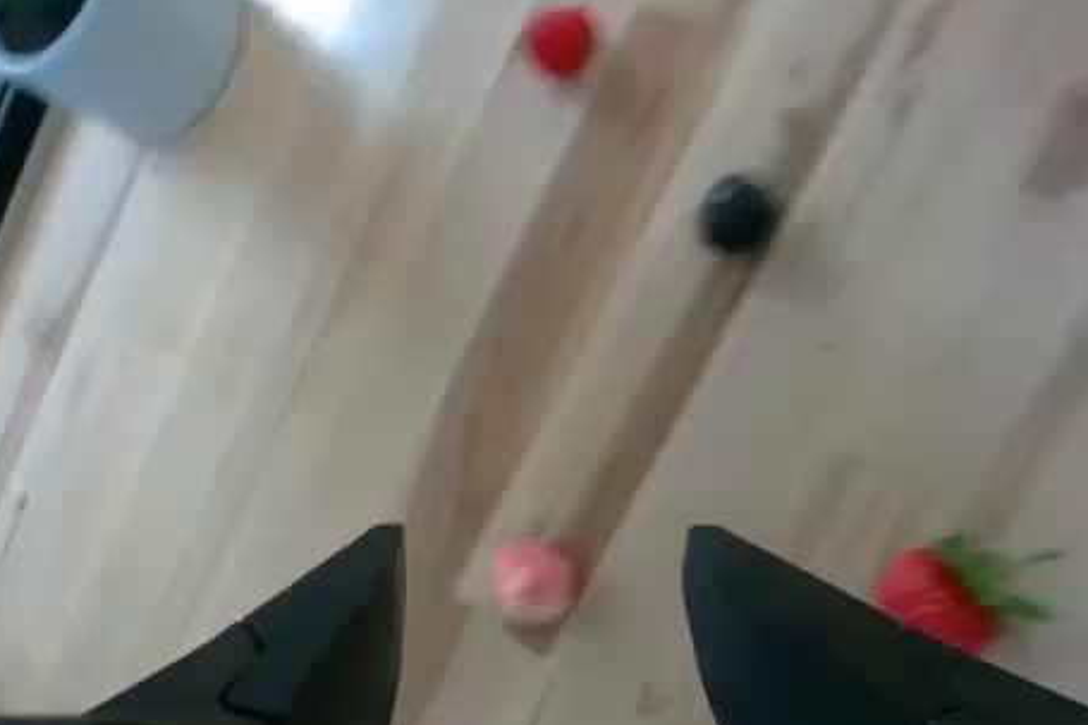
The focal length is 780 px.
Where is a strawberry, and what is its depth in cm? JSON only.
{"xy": [943, 587], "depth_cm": 20.6}
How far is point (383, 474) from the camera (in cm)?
32.1
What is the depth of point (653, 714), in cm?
26.4
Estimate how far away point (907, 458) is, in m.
0.237
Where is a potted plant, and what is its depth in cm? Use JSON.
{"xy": [125, 56], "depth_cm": 34.3}
